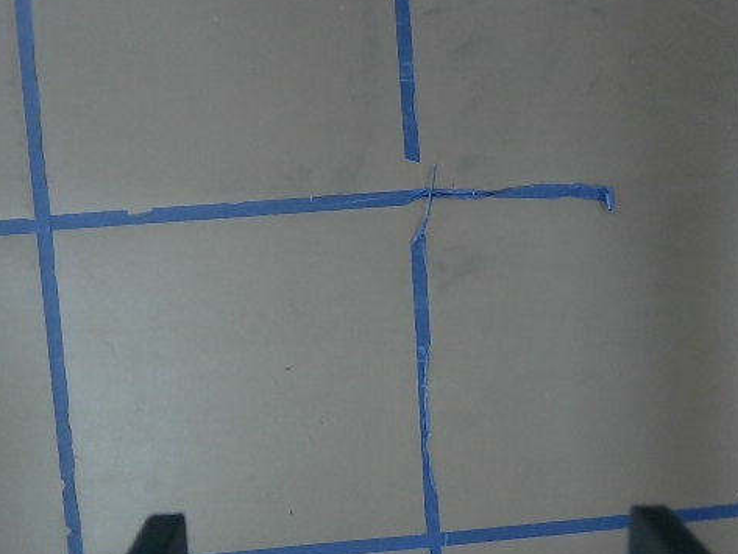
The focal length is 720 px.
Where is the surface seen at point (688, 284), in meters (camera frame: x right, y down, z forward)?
(0.222, 0.005, 0.511)

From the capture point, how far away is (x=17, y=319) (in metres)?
0.472

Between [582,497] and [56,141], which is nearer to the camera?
[56,141]

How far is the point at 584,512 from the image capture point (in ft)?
1.716

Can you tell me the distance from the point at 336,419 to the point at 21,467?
21.5 centimetres

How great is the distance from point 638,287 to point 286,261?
244 millimetres

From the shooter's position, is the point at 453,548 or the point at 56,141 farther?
the point at 453,548

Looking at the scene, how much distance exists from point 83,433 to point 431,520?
0.811 feet

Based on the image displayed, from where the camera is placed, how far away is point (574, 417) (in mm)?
514

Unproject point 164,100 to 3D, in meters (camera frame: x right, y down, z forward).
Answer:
(-0.133, -0.114, 0.465)

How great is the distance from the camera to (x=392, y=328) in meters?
0.496

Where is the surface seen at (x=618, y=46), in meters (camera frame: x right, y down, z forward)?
(0.167, -0.155, 0.487)

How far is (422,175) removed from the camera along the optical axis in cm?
48.5

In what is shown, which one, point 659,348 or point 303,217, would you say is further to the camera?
point 659,348

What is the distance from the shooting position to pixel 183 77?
464mm

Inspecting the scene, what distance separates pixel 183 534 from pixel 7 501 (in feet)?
1.362

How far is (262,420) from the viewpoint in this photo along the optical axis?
0.495m

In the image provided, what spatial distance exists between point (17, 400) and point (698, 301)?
1.542ft

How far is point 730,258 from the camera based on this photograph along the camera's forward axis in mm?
511

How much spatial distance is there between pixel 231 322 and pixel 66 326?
109mm

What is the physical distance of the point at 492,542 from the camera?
20.46 inches
